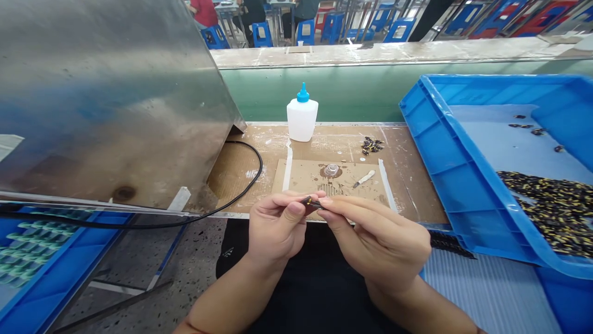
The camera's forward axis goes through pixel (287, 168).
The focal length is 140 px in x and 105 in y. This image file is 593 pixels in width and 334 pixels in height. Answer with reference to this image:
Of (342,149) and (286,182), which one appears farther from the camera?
(342,149)

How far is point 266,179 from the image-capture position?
0.400 m

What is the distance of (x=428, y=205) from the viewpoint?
1.119 ft

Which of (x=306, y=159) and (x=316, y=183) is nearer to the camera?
(x=316, y=183)

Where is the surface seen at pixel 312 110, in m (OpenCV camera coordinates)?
(0.062, -0.187, 0.354)

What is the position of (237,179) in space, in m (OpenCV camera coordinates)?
(-0.140, 0.040, 0.404)

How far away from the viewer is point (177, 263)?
3.245 feet

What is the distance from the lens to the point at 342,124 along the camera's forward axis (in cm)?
51.7

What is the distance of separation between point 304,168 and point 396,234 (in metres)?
0.299

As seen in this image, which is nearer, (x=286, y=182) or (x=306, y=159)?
(x=286, y=182)

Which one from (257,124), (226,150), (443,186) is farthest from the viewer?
(257,124)

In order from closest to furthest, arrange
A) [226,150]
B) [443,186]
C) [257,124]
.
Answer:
[443,186] < [226,150] < [257,124]

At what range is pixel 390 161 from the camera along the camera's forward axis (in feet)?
1.368

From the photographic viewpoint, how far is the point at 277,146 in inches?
18.16

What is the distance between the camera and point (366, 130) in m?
0.487

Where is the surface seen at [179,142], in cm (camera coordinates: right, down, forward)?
(-18.0, -5.6, 24.2)

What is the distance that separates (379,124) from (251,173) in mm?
490

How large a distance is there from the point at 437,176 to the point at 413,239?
0.365 m

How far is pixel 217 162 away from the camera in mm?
443

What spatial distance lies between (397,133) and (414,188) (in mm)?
247

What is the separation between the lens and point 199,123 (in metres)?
0.287

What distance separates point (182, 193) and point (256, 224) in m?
0.167

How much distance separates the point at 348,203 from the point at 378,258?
2.67 inches
